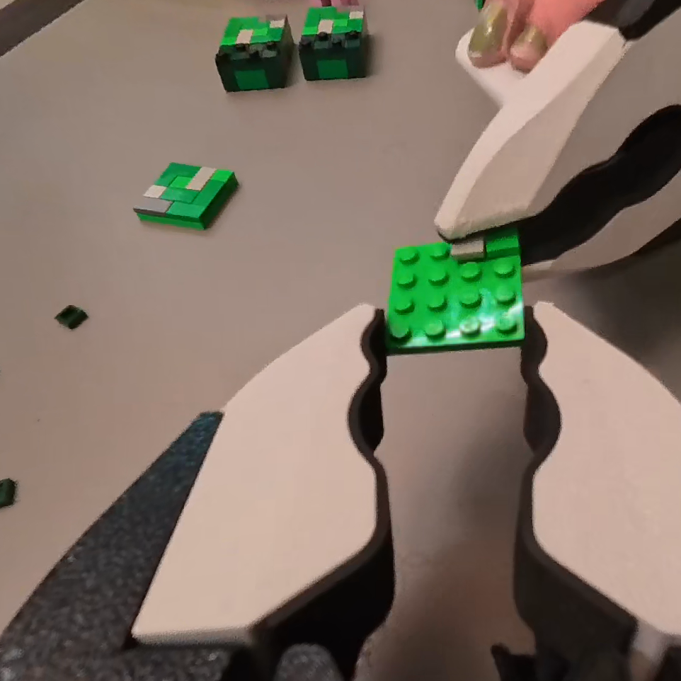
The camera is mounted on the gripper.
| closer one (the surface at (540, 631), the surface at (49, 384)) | the surface at (540, 631) |
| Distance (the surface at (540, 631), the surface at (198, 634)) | 0.043m |
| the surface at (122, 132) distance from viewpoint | 0.320m |
